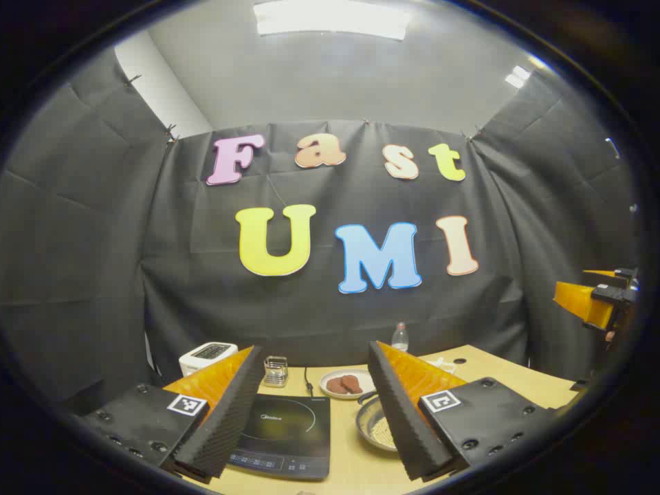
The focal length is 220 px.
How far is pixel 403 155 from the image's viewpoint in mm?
1106

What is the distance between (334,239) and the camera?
3.118ft

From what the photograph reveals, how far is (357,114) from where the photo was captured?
7.527 ft

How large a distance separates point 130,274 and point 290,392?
2.940ft

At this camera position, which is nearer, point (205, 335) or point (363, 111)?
point (205, 335)

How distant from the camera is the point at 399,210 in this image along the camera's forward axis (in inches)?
40.01

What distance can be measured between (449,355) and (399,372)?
3.093ft

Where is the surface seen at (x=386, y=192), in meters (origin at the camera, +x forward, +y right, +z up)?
(1.031, 0.280, 0.309)

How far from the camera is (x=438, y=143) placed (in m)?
1.156

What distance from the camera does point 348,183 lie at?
3.362 feet

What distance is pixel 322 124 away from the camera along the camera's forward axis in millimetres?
1138

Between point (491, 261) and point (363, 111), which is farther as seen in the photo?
point (363, 111)

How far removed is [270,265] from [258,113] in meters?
2.569

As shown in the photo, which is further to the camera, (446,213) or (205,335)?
(446,213)

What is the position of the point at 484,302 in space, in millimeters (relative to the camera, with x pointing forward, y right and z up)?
(894, 803, -309)

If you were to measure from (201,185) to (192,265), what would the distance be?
0.476m

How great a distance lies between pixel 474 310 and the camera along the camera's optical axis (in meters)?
0.884

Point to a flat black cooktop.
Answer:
[286, 433]
